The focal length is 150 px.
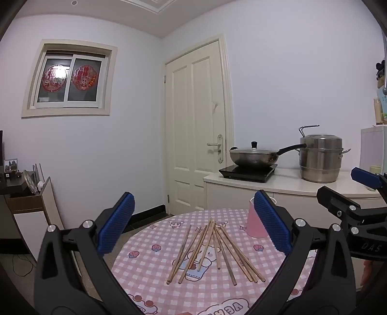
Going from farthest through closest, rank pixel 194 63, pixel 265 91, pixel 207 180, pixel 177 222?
1. pixel 194 63
2. pixel 265 91
3. pixel 207 180
4. pixel 177 222

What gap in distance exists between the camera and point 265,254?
279mm

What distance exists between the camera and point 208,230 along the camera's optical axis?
1.399 ft

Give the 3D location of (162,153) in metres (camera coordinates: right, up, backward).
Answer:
(-0.402, -0.048, -1.856)

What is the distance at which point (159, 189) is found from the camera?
1.86 m

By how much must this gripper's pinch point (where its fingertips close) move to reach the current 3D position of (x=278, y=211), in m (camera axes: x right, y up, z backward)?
(0.054, -0.006, 0.051)

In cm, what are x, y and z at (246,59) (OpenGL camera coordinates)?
(44.9, 78.0, -107.0)

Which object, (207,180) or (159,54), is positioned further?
(159,54)

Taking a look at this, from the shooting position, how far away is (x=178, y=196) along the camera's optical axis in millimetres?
1732

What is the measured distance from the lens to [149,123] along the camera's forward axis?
5.694 ft

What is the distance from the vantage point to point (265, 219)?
0.09 metres

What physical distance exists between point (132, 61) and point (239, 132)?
4.933ft

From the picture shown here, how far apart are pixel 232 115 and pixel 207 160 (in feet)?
1.58

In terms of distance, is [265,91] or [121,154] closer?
[265,91]

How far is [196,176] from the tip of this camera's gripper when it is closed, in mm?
1418

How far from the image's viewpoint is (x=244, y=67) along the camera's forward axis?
1.09 m

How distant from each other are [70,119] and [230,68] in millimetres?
1591

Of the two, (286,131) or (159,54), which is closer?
(286,131)

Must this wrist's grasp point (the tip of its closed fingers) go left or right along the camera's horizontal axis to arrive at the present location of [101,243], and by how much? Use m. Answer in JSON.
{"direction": "left", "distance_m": 0.052}

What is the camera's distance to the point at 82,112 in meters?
1.15

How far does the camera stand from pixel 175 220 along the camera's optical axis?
49.3 centimetres

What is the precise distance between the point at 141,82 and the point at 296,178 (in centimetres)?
182.1

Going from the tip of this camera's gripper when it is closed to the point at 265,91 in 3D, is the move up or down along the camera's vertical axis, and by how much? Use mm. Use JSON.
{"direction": "up", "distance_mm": 491}

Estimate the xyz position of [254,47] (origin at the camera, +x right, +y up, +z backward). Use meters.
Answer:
(0.515, 0.879, -1.005)

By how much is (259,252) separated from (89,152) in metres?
1.55

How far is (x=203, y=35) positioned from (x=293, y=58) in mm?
1026

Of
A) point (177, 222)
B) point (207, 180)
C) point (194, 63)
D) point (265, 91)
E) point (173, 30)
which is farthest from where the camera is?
point (173, 30)
